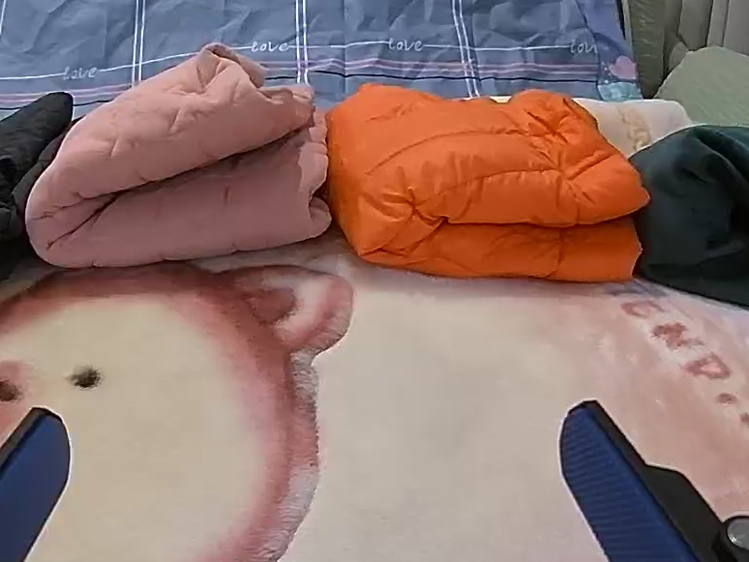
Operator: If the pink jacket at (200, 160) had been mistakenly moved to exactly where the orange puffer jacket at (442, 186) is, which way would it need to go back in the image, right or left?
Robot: Left.
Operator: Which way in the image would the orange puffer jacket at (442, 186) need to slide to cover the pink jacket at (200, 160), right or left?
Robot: Left.
